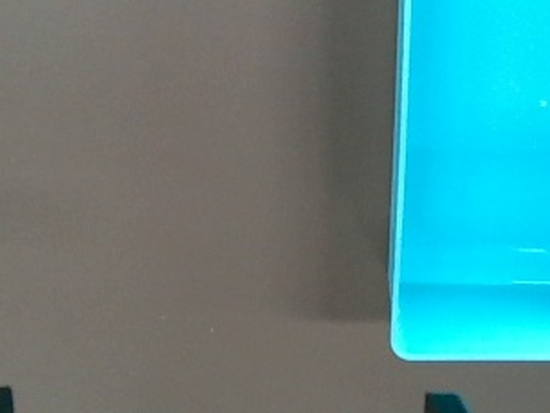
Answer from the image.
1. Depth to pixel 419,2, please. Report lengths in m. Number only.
0.507
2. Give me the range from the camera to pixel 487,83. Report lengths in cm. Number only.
52.4
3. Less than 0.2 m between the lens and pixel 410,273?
No
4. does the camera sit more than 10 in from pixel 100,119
Yes
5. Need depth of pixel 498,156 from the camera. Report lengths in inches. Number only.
21.3
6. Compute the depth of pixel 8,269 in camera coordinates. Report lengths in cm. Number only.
59.6
